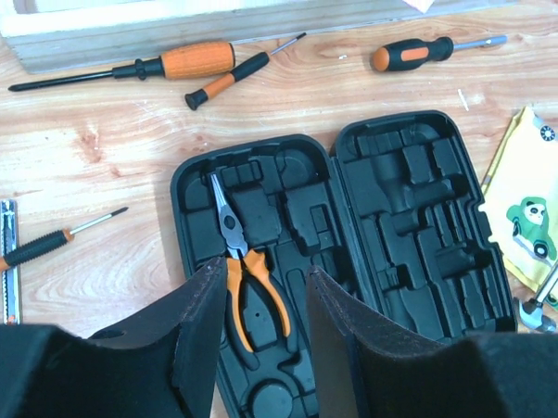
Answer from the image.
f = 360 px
[request] If you listed the objects in the order a Hebrew reader scans a line, which comes last, the orange screwdriver at (406, 55) or the orange-handled pliers at (231, 229)?
[reply] the orange-handled pliers
[request] Which of the orange screwdriver at (406, 55) or the orange-handled pliers at (231, 229) leaves more empty space between itself and the top of the image?
[reply] the orange-handled pliers
[request] Say the orange screwdriver at (406, 55) is blown rightward. Does it drift toward the edge or the middle of the image?
[reply] the edge
